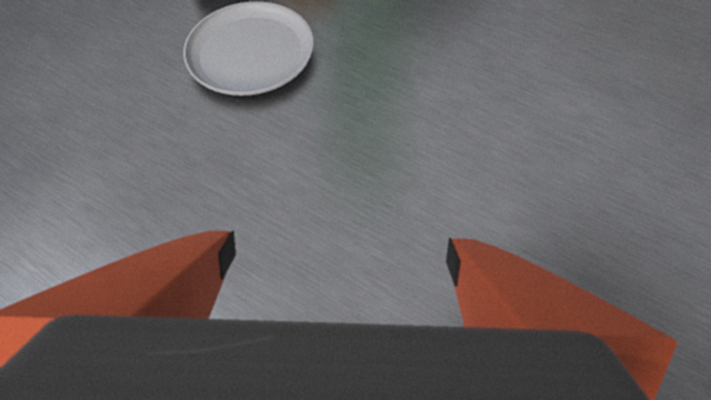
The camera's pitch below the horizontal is 62 degrees.
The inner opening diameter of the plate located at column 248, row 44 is 12.6 cm.
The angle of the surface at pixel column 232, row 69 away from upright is 90 degrees.
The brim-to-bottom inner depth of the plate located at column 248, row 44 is 1.0 cm.
